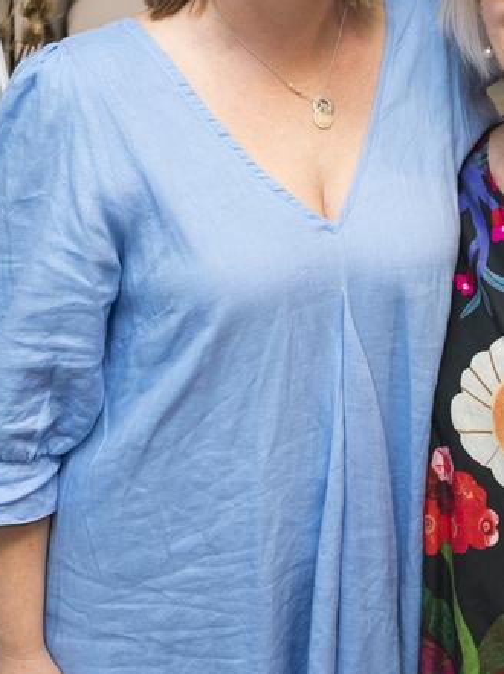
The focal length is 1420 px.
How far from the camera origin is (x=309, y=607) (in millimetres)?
1493

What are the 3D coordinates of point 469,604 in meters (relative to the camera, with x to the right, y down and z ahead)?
(0.23, 0.28, 1.48)

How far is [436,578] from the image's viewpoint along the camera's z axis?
4.96 feet

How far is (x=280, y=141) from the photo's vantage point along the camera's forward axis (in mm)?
1421

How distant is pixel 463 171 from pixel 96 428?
471 mm

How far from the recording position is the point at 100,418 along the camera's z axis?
146 cm

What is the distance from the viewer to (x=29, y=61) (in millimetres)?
1398

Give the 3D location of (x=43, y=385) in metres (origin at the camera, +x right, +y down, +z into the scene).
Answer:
(-0.20, 0.05, 1.41)

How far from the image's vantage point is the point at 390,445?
1466 millimetres

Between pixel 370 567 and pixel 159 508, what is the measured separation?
22cm

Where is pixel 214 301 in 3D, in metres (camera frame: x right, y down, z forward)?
(-0.04, -0.03, 1.34)

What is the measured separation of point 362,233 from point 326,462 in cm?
24

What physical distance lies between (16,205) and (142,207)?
0.42ft

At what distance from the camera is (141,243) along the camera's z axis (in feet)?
4.48

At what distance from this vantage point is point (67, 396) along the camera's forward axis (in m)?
1.43

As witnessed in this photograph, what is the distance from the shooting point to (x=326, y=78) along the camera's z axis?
1486 mm

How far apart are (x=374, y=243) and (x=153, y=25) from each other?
13.3 inches

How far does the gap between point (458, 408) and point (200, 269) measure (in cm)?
30
